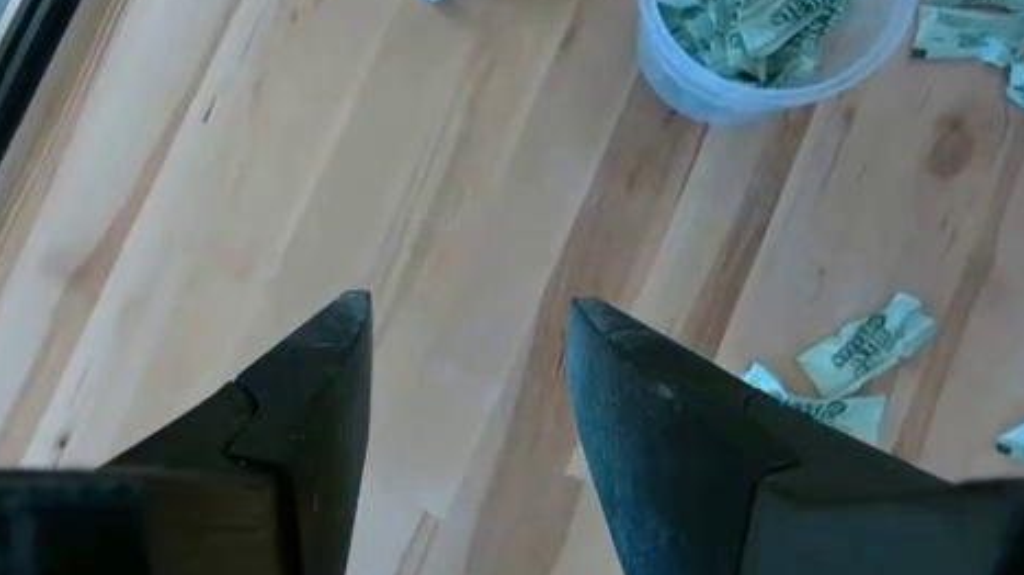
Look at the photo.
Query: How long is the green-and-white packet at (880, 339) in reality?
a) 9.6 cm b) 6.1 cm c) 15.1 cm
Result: b
